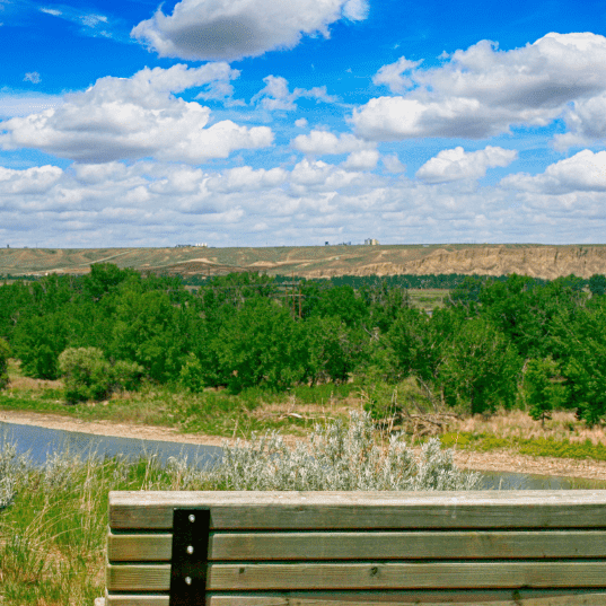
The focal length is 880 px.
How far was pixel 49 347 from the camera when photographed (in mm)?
60766

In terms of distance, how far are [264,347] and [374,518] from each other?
53.8 meters

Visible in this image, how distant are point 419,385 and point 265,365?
11772mm

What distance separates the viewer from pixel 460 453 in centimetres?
3797

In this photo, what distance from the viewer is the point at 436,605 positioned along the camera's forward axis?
2706mm

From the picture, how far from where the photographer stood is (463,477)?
9.12 metres

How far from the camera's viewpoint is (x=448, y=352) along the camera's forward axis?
4697cm

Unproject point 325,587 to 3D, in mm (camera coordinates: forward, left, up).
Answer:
(2633, -66, -858)

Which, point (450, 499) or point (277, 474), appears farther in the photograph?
point (277, 474)

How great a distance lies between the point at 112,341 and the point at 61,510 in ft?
174

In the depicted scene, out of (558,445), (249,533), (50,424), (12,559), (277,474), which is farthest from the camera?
(50,424)

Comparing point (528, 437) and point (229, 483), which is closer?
point (229, 483)

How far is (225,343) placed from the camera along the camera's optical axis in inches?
2238

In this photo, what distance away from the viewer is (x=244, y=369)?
56636mm

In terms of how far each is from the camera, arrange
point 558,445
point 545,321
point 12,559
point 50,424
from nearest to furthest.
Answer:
point 12,559
point 558,445
point 50,424
point 545,321

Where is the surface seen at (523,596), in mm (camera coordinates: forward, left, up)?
(2758, -676, -911)

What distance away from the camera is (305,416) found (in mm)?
47619

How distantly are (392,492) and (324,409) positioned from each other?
49377mm

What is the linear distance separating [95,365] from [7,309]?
26.8 metres

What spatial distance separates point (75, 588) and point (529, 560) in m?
3.68

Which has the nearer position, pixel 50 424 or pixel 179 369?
pixel 50 424

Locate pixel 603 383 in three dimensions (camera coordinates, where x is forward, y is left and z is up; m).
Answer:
(43.30, -14.28, -3.89)

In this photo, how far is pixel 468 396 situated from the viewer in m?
47.1
